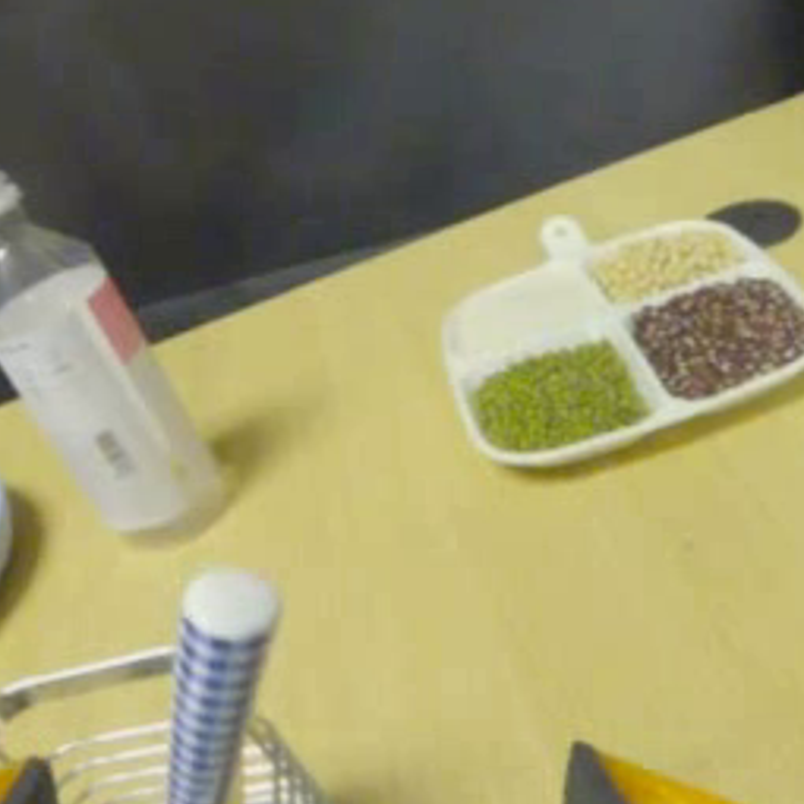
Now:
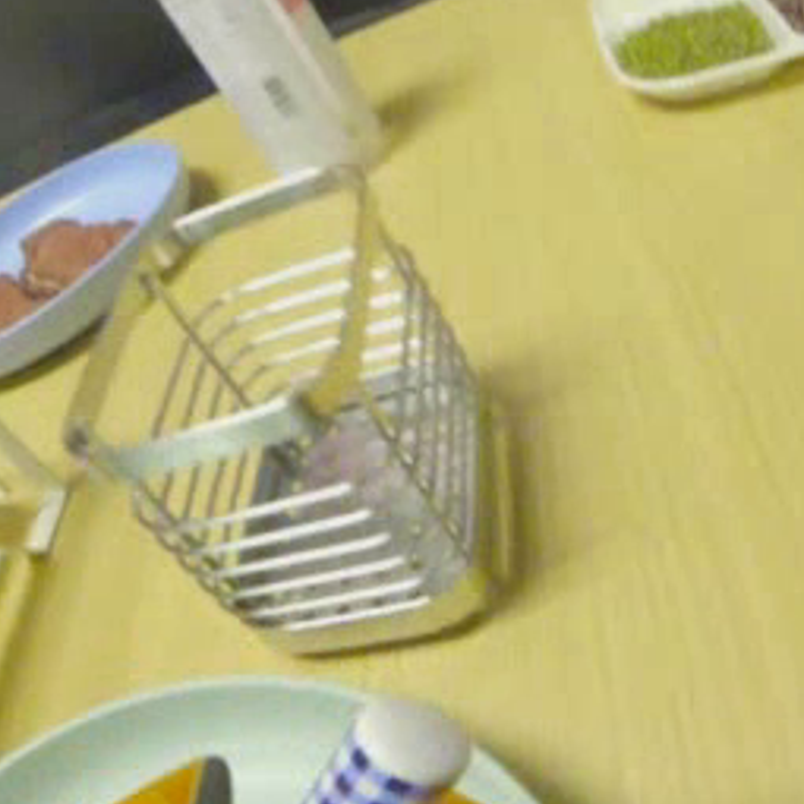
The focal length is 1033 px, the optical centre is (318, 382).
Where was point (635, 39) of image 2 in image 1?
[493, 387]
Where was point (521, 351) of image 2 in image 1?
[381, 772]
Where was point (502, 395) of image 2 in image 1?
out of view
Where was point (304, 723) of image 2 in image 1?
out of view
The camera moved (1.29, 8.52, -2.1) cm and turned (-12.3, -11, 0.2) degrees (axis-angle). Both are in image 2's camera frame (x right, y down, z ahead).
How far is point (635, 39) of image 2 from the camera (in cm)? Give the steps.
Same point in image 1: (493, 387)
Lens distortion: too large to triangulate
Depth by eye ≈ 42.2 cm
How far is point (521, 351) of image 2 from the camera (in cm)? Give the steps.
Same point in image 1: (381, 772)
Lens distortion: too large to triangulate
Depth by eye ≈ 32.4 cm
